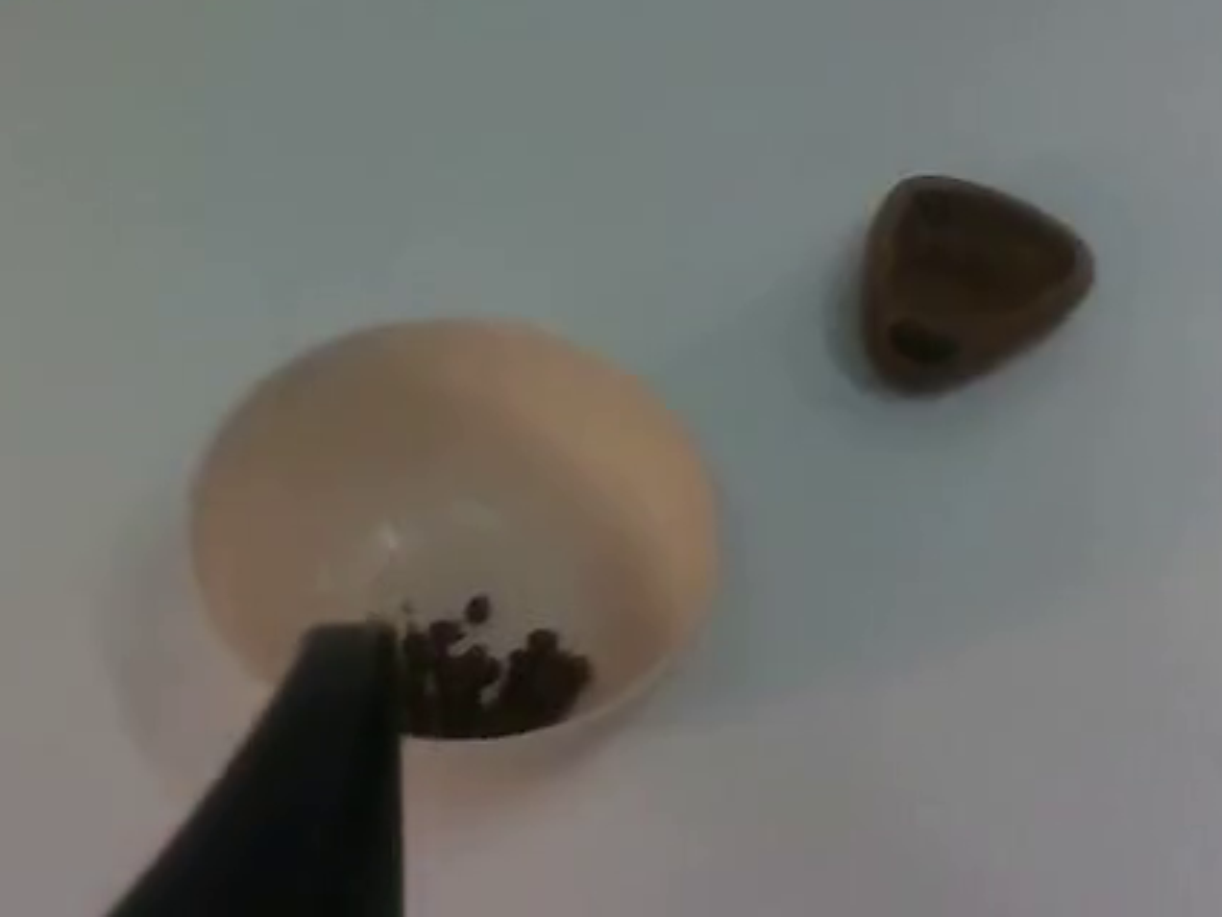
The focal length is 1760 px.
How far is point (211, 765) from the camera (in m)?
0.504
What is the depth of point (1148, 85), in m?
0.728
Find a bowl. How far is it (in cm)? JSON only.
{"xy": [419, 468], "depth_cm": 55.1}
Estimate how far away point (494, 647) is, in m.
0.528
